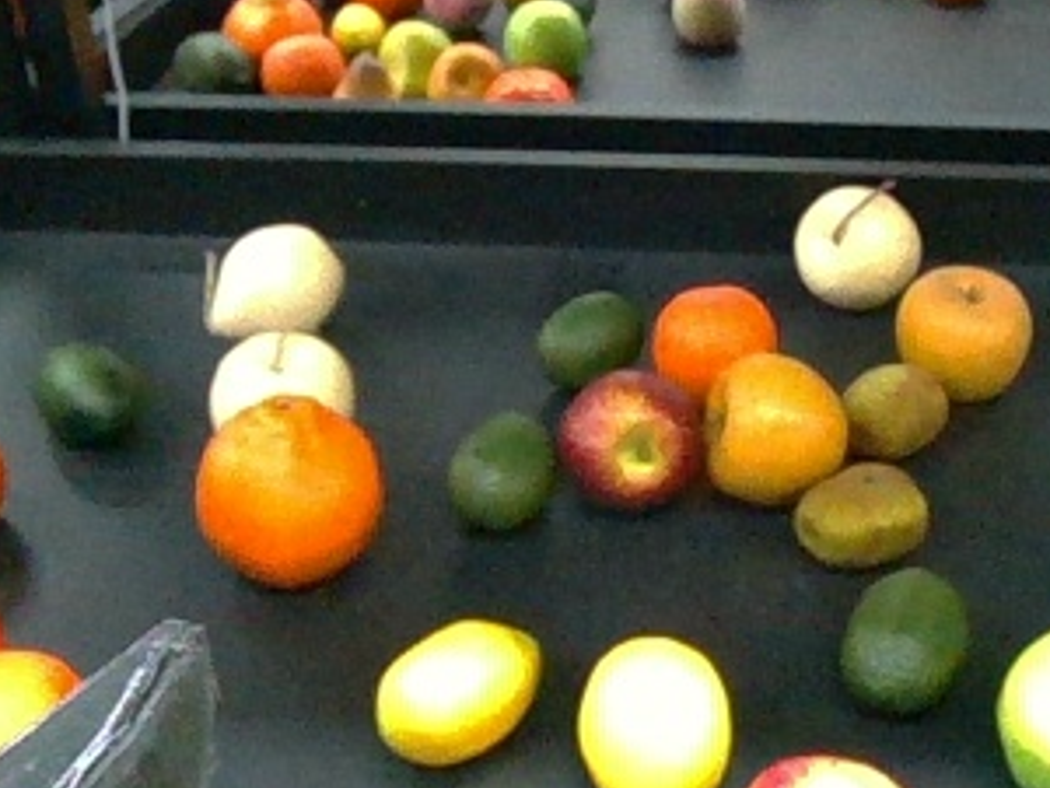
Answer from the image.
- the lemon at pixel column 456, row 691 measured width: 0.071 m
